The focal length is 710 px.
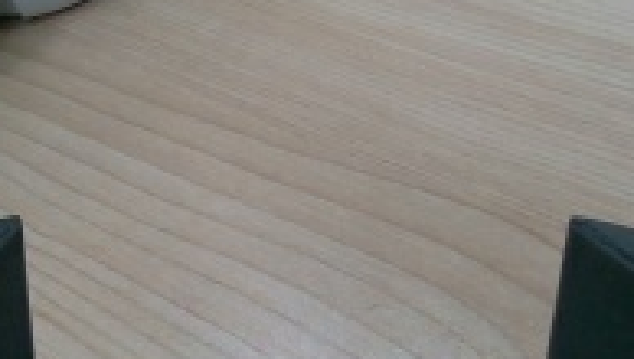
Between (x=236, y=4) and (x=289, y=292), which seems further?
(x=236, y=4)

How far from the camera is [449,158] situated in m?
0.20

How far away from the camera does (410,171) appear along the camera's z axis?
0.633 ft

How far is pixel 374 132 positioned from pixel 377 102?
12mm

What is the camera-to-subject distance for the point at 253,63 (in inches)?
9.02

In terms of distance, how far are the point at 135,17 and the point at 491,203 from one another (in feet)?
0.47

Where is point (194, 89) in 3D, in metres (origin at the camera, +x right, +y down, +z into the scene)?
(-0.039, -0.028, 0.224)

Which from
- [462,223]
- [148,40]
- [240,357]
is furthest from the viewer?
[148,40]

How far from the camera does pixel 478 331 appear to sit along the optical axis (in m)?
0.16

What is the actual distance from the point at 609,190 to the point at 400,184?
1.96 inches

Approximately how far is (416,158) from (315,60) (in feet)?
0.17

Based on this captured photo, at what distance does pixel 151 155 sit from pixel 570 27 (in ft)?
0.43

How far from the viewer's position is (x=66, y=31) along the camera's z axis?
254 millimetres

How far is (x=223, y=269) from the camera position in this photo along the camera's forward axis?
6.96 inches

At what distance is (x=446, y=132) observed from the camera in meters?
0.20

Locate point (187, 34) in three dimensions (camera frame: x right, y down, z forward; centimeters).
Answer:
(-4.5, -5.0, 24.3)

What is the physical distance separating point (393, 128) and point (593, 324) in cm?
11.4

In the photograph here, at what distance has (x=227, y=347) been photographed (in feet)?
0.53

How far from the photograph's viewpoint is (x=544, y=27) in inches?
8.89

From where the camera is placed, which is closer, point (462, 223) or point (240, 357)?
point (240, 357)

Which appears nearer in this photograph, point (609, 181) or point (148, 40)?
point (609, 181)

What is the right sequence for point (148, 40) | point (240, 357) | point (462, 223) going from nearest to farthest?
point (240, 357) < point (462, 223) < point (148, 40)

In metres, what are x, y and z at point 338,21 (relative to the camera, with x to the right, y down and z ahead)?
(0.006, -0.052, 0.240)
